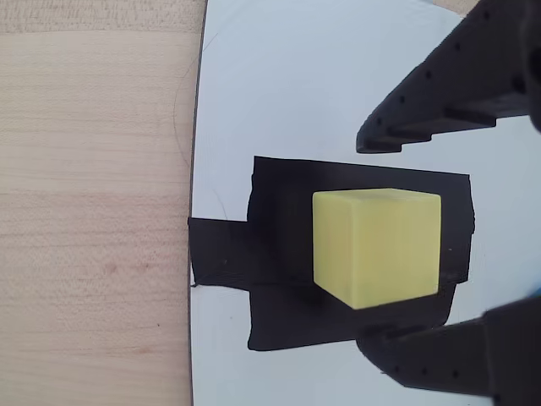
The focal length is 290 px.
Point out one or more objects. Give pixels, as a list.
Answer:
- cube [376, 245]

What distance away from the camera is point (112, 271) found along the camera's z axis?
0.151 meters
